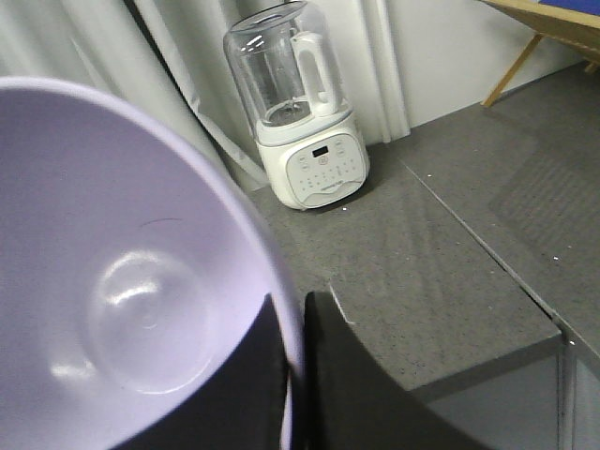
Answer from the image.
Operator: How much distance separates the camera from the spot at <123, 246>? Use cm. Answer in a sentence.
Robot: In camera coordinates, the spot at <123, 246> has a depth of 17.0 cm.
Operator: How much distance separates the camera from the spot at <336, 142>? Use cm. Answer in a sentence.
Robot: In camera coordinates, the spot at <336, 142> has a depth of 84.4 cm.
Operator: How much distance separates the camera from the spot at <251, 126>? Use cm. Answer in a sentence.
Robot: In camera coordinates, the spot at <251, 126> has a depth of 93.7 cm.
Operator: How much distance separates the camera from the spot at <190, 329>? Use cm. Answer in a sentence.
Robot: In camera coordinates, the spot at <190, 329> has a depth of 16.9 cm.
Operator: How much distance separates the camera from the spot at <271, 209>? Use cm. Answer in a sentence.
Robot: In camera coordinates, the spot at <271, 209> has a depth of 98.8 cm.
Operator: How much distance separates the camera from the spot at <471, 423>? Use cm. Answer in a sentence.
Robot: In camera coordinates, the spot at <471, 423> has a depth of 64.6 cm.
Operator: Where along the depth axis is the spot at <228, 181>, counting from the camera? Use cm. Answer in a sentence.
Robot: From where the picture was taken, the spot at <228, 181> is about 11.1 cm away.
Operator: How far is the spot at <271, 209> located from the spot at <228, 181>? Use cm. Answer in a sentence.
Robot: In the real scene, the spot at <271, 209> and the spot at <228, 181> are separated by 87.8 cm, point to point.
